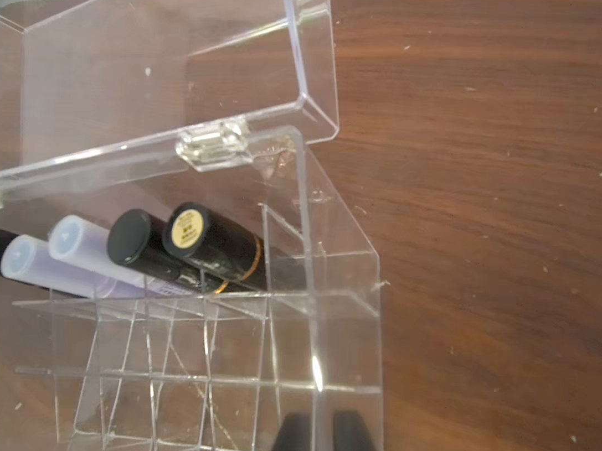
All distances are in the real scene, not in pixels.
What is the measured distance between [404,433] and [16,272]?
17.0cm

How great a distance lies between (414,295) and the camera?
17.4 cm

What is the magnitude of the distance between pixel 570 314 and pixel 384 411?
0.084 meters

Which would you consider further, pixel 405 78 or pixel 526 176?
pixel 405 78

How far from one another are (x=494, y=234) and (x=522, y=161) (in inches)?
1.49

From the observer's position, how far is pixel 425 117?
205mm

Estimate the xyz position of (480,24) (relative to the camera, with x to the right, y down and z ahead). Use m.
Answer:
(0.104, -0.109, 0.213)

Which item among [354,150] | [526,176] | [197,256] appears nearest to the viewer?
[197,256]

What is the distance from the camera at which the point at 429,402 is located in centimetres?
15.6

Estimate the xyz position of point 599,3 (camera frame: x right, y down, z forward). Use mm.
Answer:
(156, -109, 191)

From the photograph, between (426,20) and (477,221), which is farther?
(426,20)

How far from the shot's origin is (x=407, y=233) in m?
0.185

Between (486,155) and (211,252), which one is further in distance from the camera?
(486,155)

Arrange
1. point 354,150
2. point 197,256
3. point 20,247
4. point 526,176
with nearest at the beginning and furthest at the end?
1. point 197,256
2. point 20,247
3. point 526,176
4. point 354,150

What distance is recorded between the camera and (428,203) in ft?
0.613

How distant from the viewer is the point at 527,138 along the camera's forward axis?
7.08 inches

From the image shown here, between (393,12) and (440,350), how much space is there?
0.198 metres

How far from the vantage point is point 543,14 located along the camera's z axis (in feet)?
0.659

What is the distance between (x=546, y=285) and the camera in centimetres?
15.6

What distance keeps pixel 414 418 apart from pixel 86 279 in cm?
15.5

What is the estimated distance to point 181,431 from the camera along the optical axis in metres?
0.193

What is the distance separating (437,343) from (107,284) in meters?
0.156

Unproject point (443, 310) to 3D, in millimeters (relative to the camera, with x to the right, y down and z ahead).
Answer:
(64, 36, 167)
